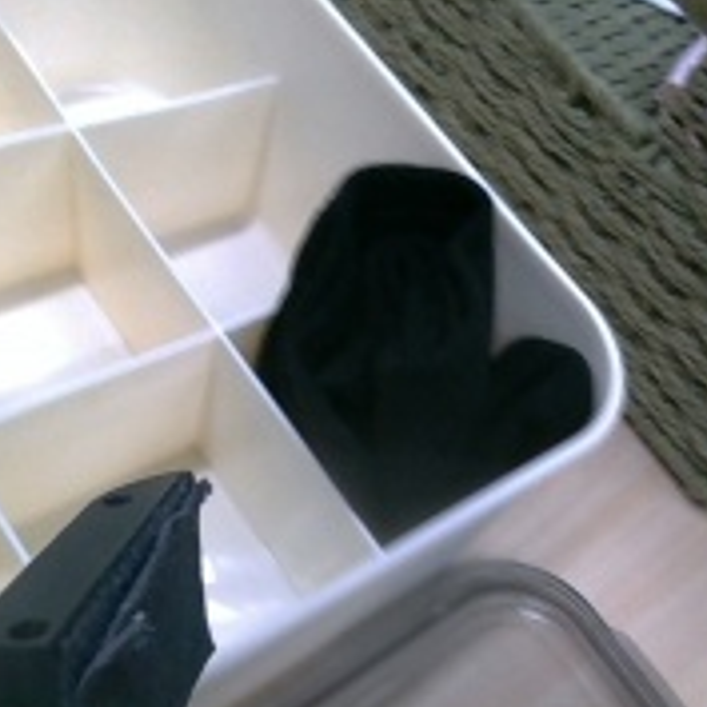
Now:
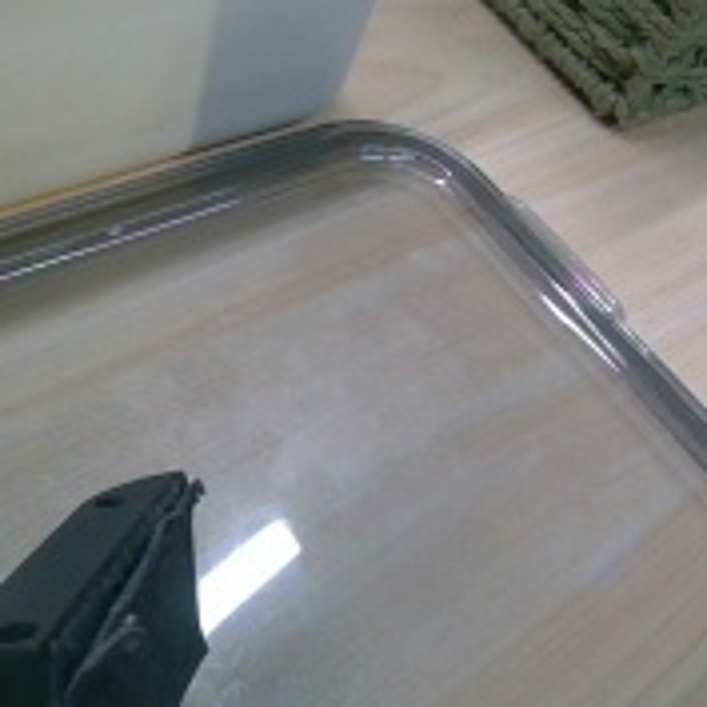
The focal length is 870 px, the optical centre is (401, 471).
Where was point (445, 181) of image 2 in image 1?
[553, 616]
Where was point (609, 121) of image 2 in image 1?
[700, 503]
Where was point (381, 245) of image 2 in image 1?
[502, 704]
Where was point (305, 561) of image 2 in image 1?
out of view
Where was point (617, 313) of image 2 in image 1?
out of view
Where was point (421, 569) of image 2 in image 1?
out of view
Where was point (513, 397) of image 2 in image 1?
out of view
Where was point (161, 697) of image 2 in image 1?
on the gripper
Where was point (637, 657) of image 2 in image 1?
out of view
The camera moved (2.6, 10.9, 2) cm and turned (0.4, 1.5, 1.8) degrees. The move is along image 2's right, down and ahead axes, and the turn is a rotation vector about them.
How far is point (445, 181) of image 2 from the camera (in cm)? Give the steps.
Match in image 1: (553, 616)
Lens distortion: small
With the camera's turn undone = (553, 616) rotated by (-0.4, -1.5, -1.8) degrees = (534, 617)
Shift in y = 617 - 181 = 436 px
Pixels from centre = 617 - 471 = 146 px
Depth = (focal length * move down - pixels from centre * move ahead) / shift = (870 * 10.9 - 146 * 2) / 436 = (9483 - 292) / 436 = 9191 / 436 = 21.1 cm
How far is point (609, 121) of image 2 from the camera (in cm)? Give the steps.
Match in image 1: (700, 503)
Lens distortion: small
With the camera's turn undone = (700, 503) rotated by (-0.4, -1.5, -1.8) degrees = (676, 500)
Shift in y = 500 - 121 = 379 px
Pixels from centre = 500 - 471 = 29 px
Depth = (focal length * move down - pixels from centre * move ahead) / shift = (870 * 10.9 - 29 * 2) / 379 = (9483 - 58) / 379 = 9425 / 379 = 24.9 cm
